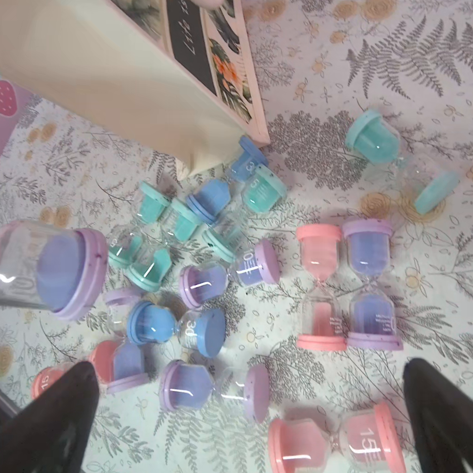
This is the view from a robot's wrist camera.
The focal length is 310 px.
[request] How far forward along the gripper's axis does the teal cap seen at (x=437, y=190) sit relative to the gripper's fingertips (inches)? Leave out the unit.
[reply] 7.0
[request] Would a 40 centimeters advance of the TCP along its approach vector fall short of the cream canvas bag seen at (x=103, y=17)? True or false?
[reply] false
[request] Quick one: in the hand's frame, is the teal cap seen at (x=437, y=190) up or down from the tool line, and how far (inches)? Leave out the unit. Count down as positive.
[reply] 0.8
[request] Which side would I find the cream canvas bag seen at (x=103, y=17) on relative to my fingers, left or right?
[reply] left
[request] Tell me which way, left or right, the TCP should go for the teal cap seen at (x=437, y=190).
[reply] right
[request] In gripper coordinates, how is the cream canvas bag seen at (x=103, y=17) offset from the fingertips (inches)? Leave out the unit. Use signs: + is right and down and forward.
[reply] -4.2, -3.9, 7.8
